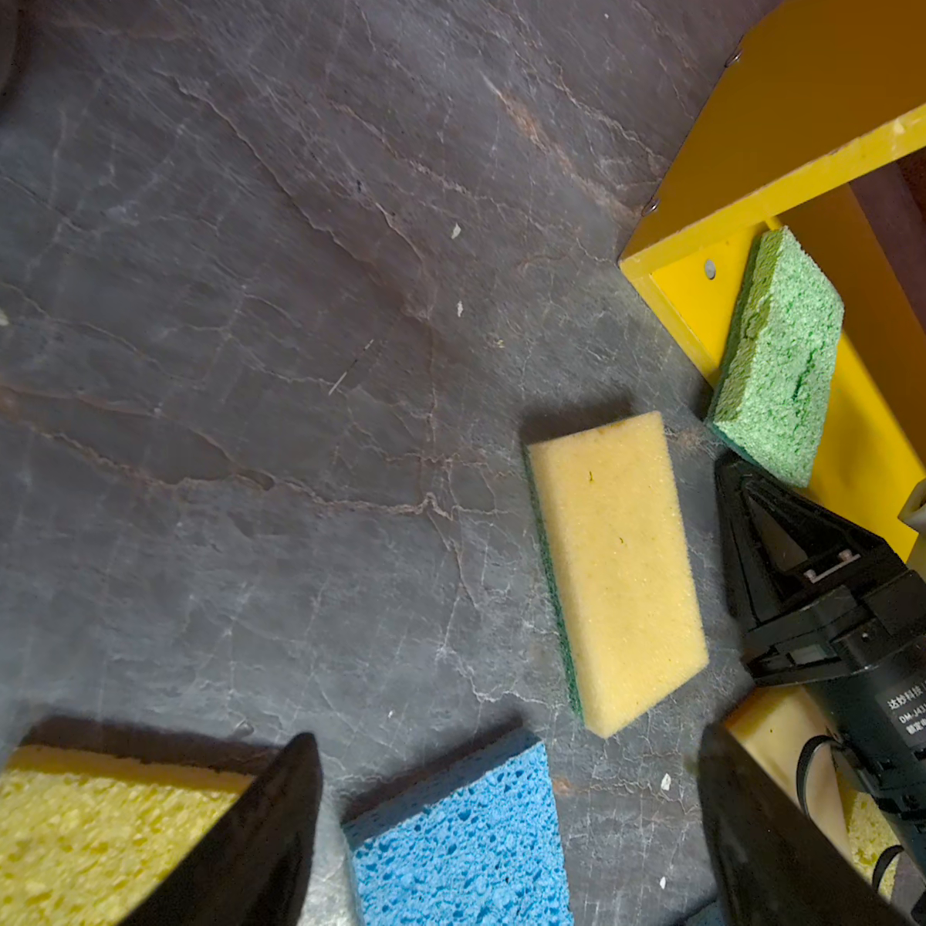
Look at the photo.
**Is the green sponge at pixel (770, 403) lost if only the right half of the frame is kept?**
no

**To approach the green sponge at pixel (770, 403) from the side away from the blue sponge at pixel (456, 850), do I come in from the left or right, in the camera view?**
right

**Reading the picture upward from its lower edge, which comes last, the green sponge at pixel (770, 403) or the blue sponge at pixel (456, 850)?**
the green sponge

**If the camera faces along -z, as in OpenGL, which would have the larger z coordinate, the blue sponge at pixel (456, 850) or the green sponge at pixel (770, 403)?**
the blue sponge

